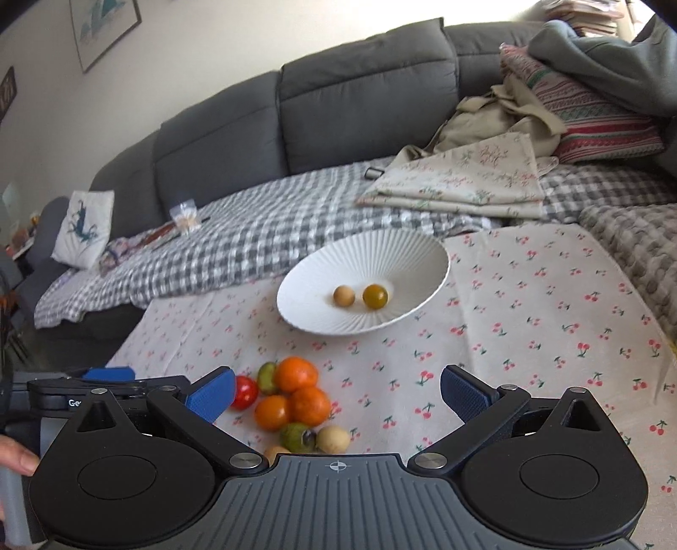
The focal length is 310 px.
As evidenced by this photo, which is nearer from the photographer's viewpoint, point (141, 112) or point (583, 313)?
point (583, 313)

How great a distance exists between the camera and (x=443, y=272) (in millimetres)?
336

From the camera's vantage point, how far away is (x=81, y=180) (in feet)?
4.324

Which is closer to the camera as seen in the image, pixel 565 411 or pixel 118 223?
pixel 565 411

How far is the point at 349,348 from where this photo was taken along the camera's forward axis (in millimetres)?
343

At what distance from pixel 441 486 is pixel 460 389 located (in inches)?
2.54

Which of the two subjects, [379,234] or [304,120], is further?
[304,120]

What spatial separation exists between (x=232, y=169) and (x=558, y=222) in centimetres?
98.0

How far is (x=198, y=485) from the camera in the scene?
47 millimetres

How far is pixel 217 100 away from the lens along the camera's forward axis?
98.1cm

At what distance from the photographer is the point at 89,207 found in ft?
3.515

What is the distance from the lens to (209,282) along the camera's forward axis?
21.93 inches

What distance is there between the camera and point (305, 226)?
0.535 m

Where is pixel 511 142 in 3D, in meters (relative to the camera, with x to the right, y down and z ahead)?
(0.318, -0.279, 0.477)

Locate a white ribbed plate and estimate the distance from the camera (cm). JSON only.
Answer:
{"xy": [394, 258], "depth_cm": 42.7}

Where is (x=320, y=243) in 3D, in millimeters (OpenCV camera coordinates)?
(-31, -80, 505)

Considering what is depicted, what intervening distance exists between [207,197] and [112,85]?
3.384ft

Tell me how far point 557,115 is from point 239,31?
1.215 meters
